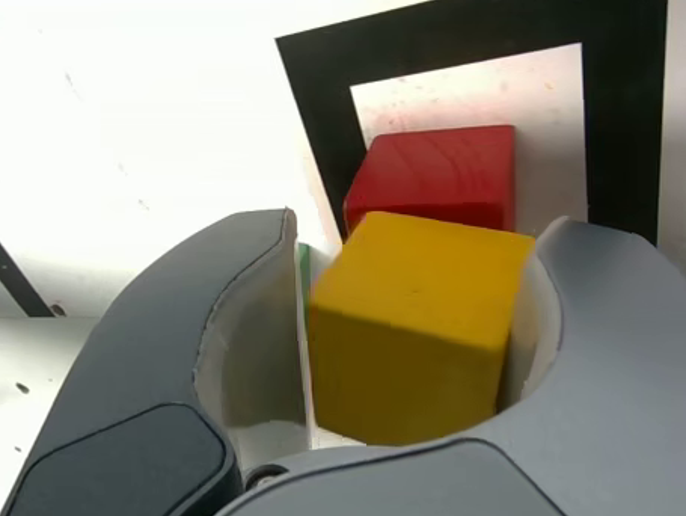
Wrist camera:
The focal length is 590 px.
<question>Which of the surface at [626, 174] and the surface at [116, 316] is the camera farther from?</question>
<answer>Farther: the surface at [626, 174]</answer>
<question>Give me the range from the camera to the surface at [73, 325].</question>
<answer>Depth: 11.5 inches.</answer>
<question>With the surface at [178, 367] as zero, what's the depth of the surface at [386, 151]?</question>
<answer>It's 3.7 inches farther away.</answer>
